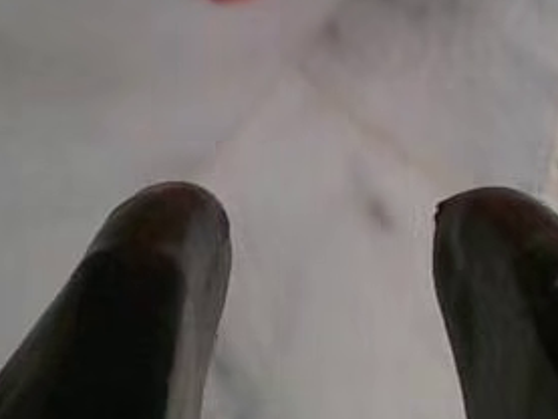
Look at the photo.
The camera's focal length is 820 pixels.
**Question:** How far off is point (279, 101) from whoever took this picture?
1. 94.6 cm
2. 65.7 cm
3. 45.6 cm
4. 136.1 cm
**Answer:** 2

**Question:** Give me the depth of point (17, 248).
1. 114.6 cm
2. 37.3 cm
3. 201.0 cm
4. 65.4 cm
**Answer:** 4

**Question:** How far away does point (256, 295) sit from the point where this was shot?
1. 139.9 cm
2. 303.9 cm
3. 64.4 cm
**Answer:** 3

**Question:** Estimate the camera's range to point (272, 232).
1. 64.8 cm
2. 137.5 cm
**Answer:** 1

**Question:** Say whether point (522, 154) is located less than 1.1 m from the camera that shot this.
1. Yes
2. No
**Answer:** 1

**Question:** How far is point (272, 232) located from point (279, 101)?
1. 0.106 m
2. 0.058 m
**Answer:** 1

